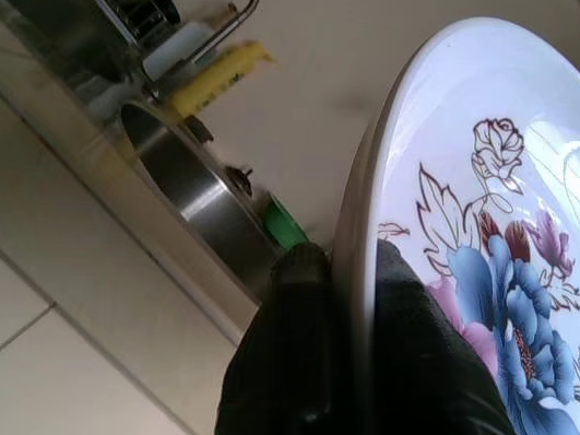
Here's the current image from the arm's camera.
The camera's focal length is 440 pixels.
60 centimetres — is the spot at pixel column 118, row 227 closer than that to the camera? Yes
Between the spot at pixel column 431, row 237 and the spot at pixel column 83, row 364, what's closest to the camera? Going with the spot at pixel column 431, row 237.
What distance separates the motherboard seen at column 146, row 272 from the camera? No motherboard in view, so I can't say.
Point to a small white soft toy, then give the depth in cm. I can't find the small white soft toy in this picture.
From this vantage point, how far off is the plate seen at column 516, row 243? Close to 16 centimetres.
